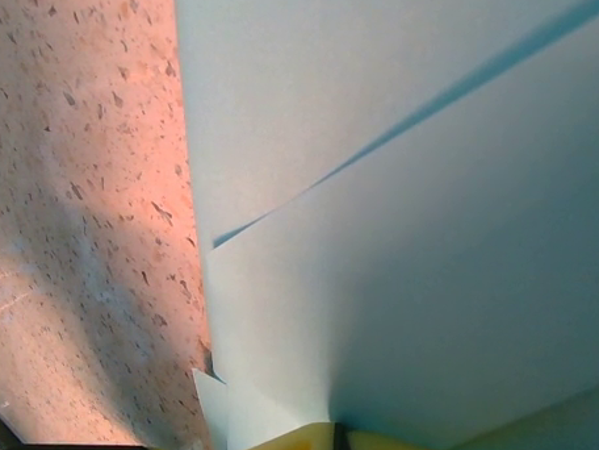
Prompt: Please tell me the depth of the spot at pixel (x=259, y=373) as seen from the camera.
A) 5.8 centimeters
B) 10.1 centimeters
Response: B)

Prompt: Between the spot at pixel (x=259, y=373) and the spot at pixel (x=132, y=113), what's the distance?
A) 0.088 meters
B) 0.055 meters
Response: B)

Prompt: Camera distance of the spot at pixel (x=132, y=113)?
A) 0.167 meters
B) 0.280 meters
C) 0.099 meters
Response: C)

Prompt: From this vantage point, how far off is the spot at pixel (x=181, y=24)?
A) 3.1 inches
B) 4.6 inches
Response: A)

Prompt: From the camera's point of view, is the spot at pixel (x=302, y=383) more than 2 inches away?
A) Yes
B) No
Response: A)

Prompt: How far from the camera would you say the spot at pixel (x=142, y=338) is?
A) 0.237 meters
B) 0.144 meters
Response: B)

